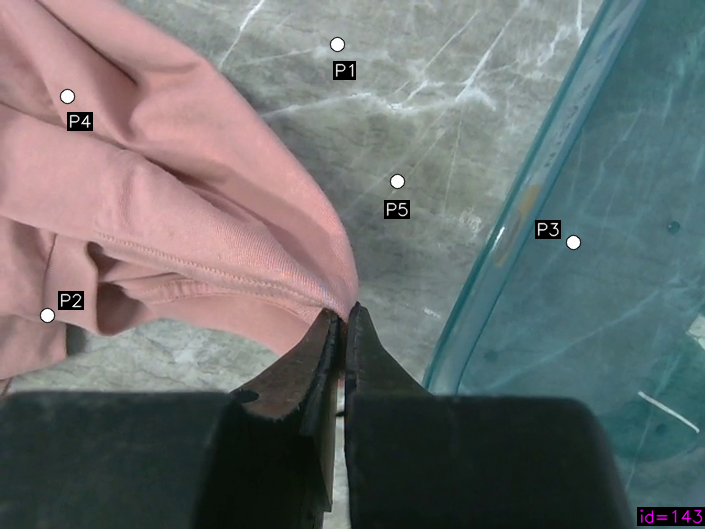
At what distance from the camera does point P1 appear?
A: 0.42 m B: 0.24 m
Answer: B
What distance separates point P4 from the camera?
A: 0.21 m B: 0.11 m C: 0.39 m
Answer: A
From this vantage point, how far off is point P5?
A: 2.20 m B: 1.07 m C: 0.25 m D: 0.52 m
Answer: C
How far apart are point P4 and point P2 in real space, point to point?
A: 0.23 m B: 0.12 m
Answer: B
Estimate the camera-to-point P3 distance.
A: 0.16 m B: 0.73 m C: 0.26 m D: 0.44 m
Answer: C
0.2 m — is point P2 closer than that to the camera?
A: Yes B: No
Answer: B
